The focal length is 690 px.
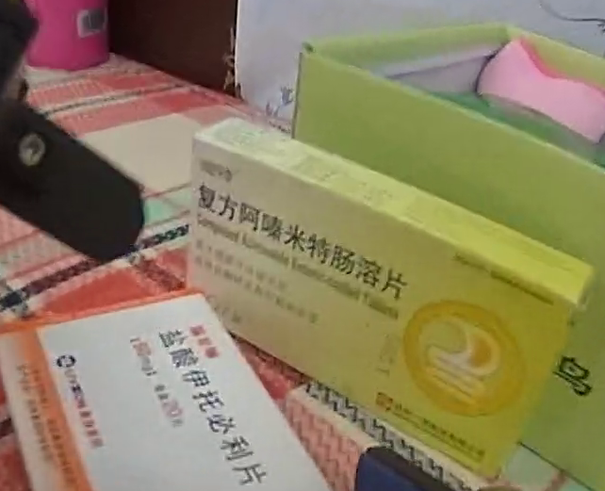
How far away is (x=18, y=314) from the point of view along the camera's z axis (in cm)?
22.6

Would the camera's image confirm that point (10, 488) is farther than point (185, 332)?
No

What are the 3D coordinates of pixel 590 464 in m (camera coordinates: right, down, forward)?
(0.089, 0.062, 0.191)

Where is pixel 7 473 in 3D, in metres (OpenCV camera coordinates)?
(-0.077, 0.061, 0.168)

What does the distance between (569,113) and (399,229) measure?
153mm

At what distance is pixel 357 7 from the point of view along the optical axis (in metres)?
0.38

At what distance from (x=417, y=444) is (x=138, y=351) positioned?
0.283 feet

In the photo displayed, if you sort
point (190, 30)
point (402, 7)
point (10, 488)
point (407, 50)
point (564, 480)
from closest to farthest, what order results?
1. point (10, 488)
2. point (564, 480)
3. point (407, 50)
4. point (402, 7)
5. point (190, 30)

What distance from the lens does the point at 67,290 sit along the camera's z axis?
0.789 feet

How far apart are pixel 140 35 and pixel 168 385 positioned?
0.39 meters

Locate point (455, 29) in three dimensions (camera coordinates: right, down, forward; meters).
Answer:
(0.070, -0.094, 0.294)

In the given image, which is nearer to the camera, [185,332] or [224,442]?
[224,442]

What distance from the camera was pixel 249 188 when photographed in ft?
0.66

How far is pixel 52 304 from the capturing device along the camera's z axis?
23.3 cm

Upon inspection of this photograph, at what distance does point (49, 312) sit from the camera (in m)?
0.23

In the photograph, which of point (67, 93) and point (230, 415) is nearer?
point (230, 415)

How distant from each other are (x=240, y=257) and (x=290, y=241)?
0.02 m

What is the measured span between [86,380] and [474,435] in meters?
0.11

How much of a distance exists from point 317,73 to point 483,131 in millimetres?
59

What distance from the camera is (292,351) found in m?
0.22

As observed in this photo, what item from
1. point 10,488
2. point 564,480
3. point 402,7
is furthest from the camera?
point 402,7

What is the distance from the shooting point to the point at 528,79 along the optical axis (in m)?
0.31

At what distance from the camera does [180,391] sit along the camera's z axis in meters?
0.18
